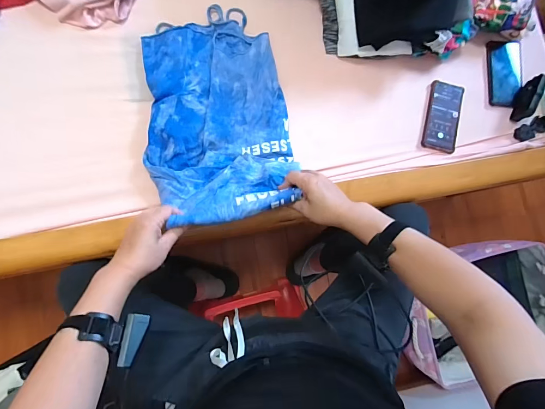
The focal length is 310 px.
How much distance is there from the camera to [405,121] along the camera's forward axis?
72.4 cm

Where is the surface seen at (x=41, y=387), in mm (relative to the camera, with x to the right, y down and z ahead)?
(-255, 201, 345)

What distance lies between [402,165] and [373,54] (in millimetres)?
257

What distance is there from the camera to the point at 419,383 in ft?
3.512

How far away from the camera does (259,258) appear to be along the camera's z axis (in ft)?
3.702

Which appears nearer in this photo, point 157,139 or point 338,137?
point 157,139

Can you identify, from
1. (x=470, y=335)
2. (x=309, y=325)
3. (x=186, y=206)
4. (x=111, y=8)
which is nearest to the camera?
(x=470, y=335)

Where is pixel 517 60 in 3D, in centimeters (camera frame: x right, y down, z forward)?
(59.2, -34.9, 75.8)

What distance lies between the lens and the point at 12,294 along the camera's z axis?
0.955 metres

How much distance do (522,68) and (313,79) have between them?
1.690 ft

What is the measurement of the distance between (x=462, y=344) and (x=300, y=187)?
317 millimetres

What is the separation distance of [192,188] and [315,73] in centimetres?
38.1

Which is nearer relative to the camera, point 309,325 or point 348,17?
point 309,325

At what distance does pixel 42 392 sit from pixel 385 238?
0.457 metres

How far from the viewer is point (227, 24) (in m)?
0.700

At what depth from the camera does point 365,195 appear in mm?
671

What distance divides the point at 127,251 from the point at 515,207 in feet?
4.795

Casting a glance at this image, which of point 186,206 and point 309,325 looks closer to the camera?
point 309,325

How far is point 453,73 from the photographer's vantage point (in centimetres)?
74.7

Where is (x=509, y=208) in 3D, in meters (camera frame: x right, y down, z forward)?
(0.961, 0.017, 1.272)

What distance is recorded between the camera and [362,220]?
492 millimetres

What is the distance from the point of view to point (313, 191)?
0.535 m

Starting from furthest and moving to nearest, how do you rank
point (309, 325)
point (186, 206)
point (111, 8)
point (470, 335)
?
point (111, 8)
point (186, 206)
point (309, 325)
point (470, 335)
